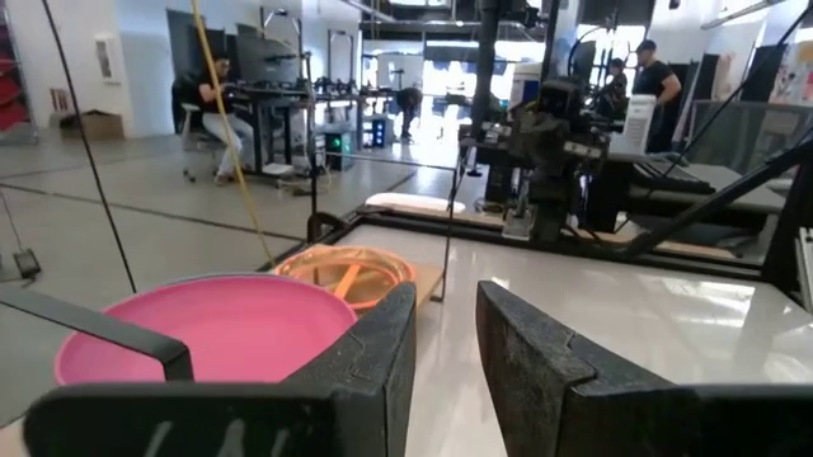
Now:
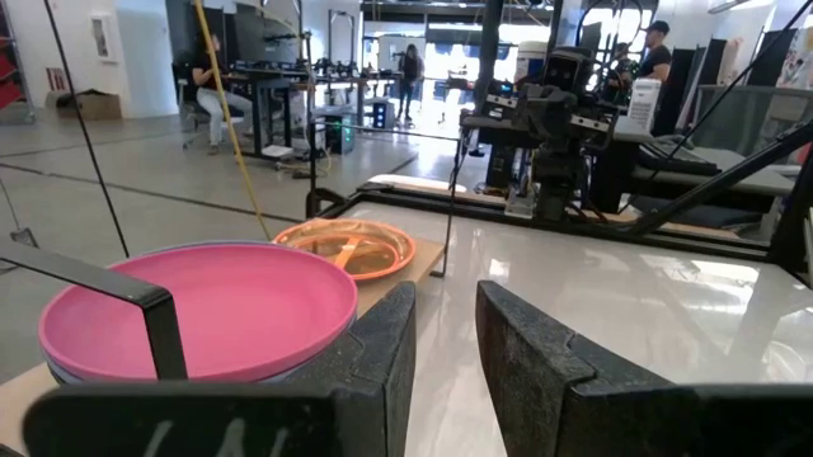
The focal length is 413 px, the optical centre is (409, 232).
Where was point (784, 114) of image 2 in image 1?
[778, 128]
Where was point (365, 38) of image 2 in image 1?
[364, 56]
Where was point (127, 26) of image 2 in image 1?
[131, 47]
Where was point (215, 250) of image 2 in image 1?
[220, 282]
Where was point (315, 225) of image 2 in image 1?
[316, 252]
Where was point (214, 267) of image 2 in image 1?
[218, 299]
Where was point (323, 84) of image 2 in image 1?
[322, 102]
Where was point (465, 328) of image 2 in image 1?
[465, 348]
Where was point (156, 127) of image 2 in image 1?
[158, 146]
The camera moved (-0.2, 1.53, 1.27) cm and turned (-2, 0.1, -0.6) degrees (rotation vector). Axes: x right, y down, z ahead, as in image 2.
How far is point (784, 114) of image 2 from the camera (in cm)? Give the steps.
In image 1: (778, 128)
Lens distortion: small
With the camera's turn undone = (778, 128) rotated by (2, -0.1, 0.6) degrees = (781, 117)
Shift in x = 781 − 784 = -3 px, too small to triangulate
Estimated depth ≈ 230.6 cm
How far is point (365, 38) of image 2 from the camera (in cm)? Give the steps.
In image 1: (364, 56)
Lens distortion: small
With the camera's turn undone = (364, 56) rotated by (2, -0.1, 0.6) degrees = (365, 38)
Shift in x = 365 − 365 = 0 px, too small to triangulate
Estimated depth ≈ 485.1 cm
